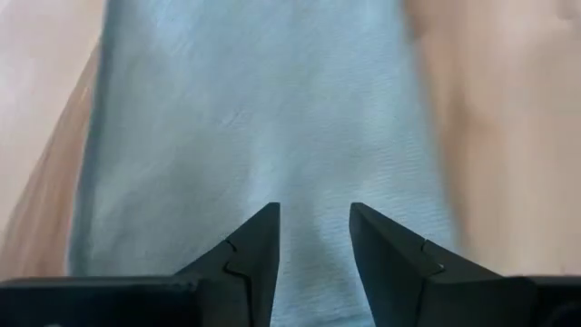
### Which of the surface at 511,143 or the surface at 310,181 is the shorter distance from the camera? Reply in plain English.
It's the surface at 310,181.

### please estimate depth for the surface at 411,300
Reply in plain English.
Approximately 6 cm.

### Estimate depth: the surface at 317,197. Reply in plain English.
Roughly 12 cm.

### Is the surface at 343,222 less than 30 cm away from where the picture was taken? Write 1 for yes and 0 for no.
1

### More than 8 cm between the camera and the surface at 258,269? Write 1 for yes and 0 for no.
0

